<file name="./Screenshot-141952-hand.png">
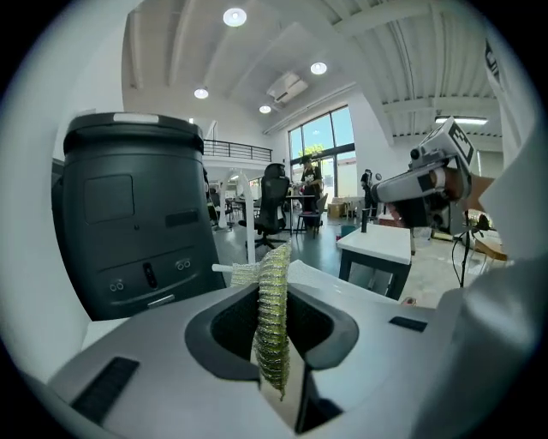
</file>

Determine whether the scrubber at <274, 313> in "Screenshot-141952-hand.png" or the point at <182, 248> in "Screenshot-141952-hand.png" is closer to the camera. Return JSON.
{"result": "scrubber at <274, 313> in \"Screenshot-141952-hand.png\""}
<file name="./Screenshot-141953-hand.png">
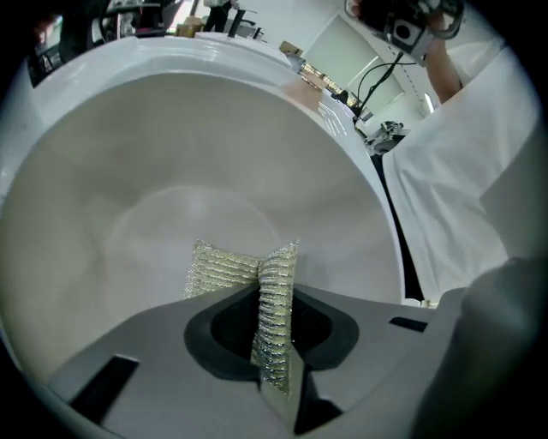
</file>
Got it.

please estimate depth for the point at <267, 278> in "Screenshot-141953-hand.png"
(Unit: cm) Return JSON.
{"result_cm": 9.0}
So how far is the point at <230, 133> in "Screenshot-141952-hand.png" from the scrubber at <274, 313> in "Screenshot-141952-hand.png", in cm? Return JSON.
{"result_cm": 649.1}
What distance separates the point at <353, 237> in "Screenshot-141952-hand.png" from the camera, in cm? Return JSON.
{"result_cm": 78.4}
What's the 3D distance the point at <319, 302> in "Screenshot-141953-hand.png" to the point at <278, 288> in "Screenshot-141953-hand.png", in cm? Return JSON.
{"result_cm": 2.9}
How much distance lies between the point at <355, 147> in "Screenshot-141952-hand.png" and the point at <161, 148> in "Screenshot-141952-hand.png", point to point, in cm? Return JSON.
{"result_cm": 547.1}
